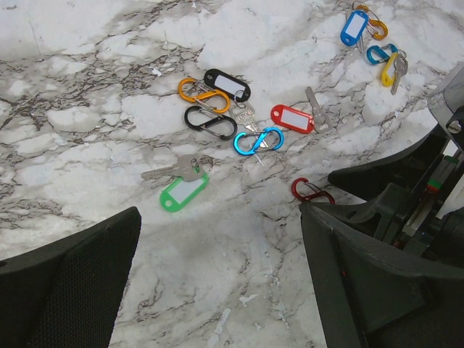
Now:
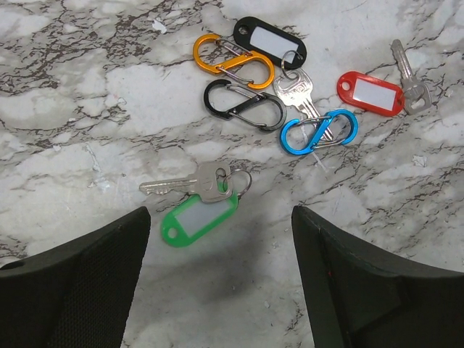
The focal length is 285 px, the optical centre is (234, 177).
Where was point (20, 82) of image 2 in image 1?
[65, 102]
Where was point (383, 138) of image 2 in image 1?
[302, 147]
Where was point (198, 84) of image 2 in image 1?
[180, 108]
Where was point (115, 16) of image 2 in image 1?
[129, 64]
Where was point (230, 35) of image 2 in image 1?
[202, 79]
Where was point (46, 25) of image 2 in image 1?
[84, 68]
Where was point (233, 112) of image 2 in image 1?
[203, 126]
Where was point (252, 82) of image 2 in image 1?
[215, 108]
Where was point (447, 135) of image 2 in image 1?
[344, 147]
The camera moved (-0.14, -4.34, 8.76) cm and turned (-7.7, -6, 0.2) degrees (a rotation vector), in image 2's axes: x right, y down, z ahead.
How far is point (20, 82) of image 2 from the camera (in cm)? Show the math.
Same point in image 1: (65, 102)
Lens distortion: small
Without the rotation = (65, 102) rotated by (7.7, 6, -0.2) degrees = (96, 65)
Parallax in x = 96 - 20 = 76 px
Pixels from centre = 96 - 234 = -138 px
Depth = (focal length * move right - pixels from centre * move ahead) / parallax = (285 * (-0.14) - (-138) * 8.76) / 76 = (-39.9 - (-1208.88)) / 76 = 1168.98 / 76 = 15.4 cm
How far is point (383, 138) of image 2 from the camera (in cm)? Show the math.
Same point in image 1: (302, 147)
Lens distortion: small
Without the rotation = (302, 147) rotated by (7.7, 6, -0.2) degrees = (336, 106)
Parallax in x = 336 - 383 = -47 px
Pixels from centre = 336 - 234 = 102 px
Depth = (focal length * move right - pixels from centre * move ahead) / parallax = (285 * (-0.14) - 102 * 8.76) / (-47) = (-39.9 - 893.52) / (-47) = -933.42 / (-47) = 19.9 cm
